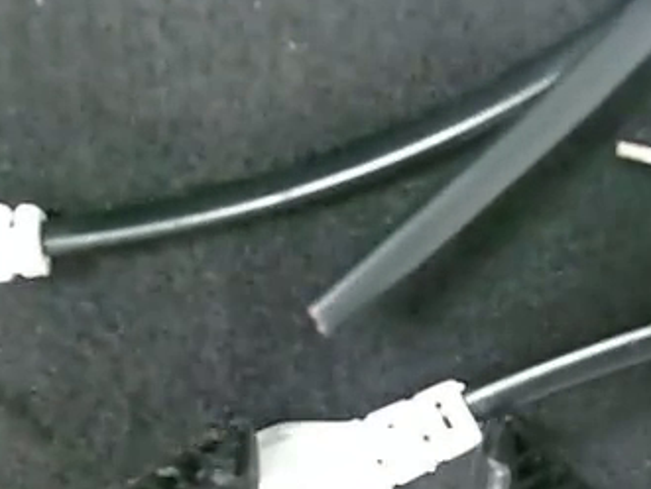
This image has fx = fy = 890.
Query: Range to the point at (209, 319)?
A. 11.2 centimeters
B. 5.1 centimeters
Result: A
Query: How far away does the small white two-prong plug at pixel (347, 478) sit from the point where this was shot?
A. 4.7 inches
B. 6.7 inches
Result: A
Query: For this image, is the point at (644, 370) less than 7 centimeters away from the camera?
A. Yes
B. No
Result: B
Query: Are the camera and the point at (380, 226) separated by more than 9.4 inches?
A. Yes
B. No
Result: B
